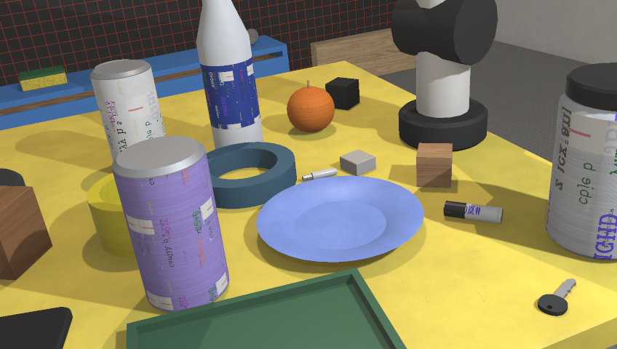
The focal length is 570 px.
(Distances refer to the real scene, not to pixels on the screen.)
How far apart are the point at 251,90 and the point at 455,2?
24.1 centimetres

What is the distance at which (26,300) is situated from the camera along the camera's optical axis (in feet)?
1.53

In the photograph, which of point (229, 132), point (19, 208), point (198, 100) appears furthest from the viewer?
point (198, 100)

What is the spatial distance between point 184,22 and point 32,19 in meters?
0.65

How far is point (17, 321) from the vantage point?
43.1 centimetres

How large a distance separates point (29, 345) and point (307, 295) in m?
0.20

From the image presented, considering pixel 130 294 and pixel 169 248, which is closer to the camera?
pixel 169 248

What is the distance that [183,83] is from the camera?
1.44m

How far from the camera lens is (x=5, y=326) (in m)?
0.43

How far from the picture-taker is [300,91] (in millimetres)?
716

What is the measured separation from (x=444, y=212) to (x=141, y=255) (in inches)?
10.46

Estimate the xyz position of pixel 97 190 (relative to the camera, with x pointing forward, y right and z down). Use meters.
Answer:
(0.530, -0.195, 0.015)

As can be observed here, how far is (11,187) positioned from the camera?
20.22 inches

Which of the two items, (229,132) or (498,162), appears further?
(229,132)

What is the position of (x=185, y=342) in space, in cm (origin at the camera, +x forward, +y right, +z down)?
(40.2, -8.7, 11.8)

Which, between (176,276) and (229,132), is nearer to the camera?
(176,276)

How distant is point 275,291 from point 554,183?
0.23 metres

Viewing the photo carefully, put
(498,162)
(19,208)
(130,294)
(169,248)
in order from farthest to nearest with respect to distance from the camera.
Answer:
(498,162) → (19,208) → (130,294) → (169,248)

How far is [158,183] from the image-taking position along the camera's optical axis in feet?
1.25

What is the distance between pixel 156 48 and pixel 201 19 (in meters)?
2.19

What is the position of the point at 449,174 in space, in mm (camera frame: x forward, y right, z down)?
(565, 139, 0)

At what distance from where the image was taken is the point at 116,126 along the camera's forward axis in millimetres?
636

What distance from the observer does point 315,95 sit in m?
0.71
